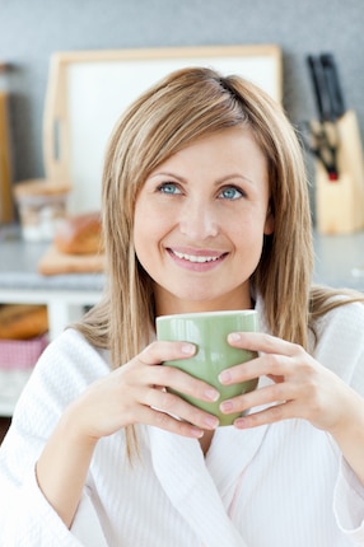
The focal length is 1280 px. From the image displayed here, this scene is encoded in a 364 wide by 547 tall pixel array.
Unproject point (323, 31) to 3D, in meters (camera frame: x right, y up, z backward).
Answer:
(0.33, 0.57, -3.01)

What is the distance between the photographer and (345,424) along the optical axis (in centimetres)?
126

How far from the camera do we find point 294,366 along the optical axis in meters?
1.19

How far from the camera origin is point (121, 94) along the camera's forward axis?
319 centimetres

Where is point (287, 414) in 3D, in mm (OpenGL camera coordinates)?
(99, -132, -1202)

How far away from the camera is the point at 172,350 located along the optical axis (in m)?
1.13

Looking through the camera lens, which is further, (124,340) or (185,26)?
(185,26)

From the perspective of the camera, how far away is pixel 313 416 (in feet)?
4.03

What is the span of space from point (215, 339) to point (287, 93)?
2.04m

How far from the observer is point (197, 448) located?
1.47m

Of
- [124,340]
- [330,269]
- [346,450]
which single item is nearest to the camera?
[346,450]

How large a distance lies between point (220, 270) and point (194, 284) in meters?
0.03

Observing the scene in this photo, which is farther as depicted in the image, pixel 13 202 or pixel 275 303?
pixel 13 202

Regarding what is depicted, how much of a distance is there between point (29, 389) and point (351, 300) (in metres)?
0.41

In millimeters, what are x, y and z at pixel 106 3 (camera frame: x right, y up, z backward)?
(-190, 679, -3230)

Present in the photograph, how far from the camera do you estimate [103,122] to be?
322 cm

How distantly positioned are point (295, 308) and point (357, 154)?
4.84ft

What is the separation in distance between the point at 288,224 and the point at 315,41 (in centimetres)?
160

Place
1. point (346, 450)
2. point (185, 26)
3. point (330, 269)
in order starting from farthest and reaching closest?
point (185, 26) > point (330, 269) > point (346, 450)

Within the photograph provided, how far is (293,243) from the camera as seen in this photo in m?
1.53

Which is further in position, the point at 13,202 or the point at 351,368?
the point at 13,202

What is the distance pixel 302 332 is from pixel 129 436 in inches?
9.6

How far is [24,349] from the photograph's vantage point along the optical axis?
9.12 ft
